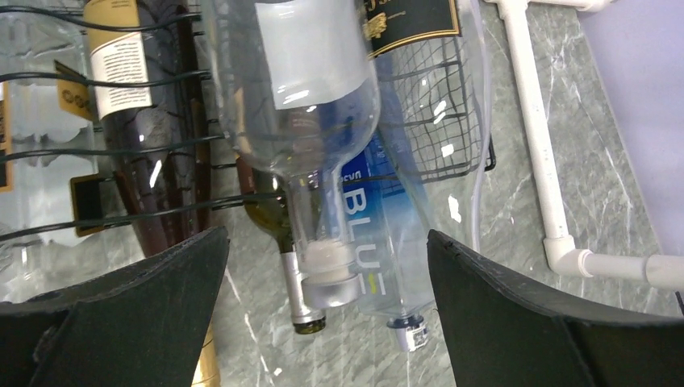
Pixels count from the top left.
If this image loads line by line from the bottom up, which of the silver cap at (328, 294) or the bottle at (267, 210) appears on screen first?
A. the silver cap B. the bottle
A
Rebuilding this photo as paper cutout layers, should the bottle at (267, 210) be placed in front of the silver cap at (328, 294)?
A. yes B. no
B
